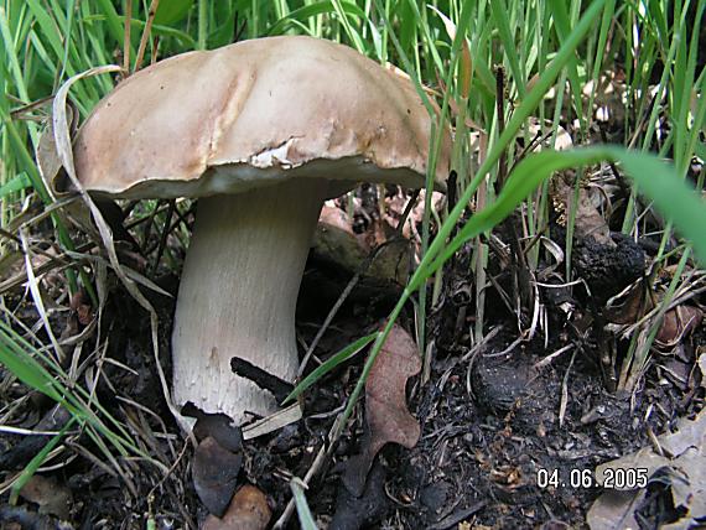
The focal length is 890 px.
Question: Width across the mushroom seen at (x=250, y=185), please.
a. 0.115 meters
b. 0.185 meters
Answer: a.

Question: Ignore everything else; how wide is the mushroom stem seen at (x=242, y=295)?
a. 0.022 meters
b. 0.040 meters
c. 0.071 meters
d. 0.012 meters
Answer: b.

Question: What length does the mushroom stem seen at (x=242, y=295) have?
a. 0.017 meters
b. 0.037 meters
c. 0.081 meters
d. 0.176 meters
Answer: c.

